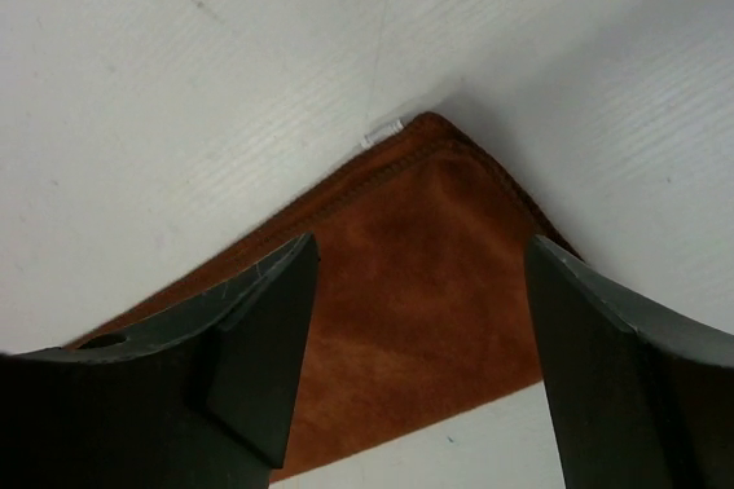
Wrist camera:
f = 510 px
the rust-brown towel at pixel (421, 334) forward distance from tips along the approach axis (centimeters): 3.0
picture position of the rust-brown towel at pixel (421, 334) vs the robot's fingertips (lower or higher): lower
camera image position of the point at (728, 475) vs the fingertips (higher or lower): lower
